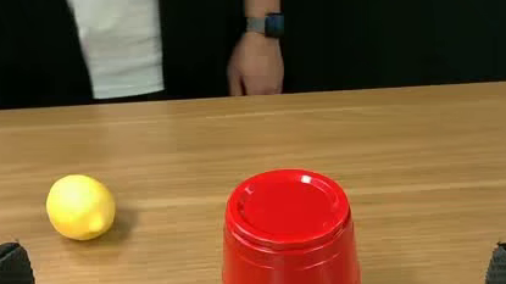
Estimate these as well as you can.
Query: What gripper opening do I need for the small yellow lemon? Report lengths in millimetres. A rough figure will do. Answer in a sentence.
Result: A grasp on the small yellow lemon requires a jaw opening of about 55 mm.
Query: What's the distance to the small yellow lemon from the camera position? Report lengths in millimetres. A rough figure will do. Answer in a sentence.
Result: From the viewpoint of this photo, the small yellow lemon is 378 mm away.
